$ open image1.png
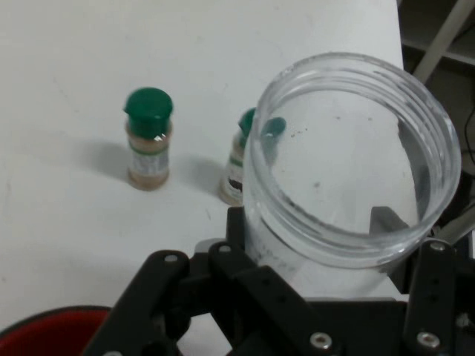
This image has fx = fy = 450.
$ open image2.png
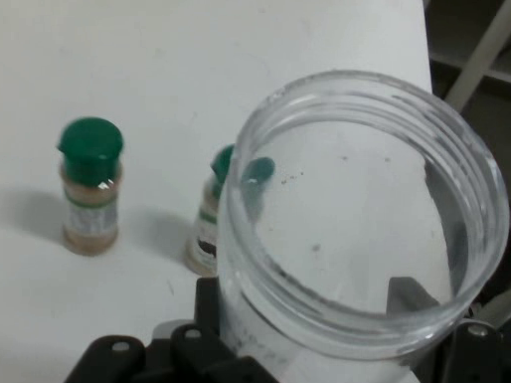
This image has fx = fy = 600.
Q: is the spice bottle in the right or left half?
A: left
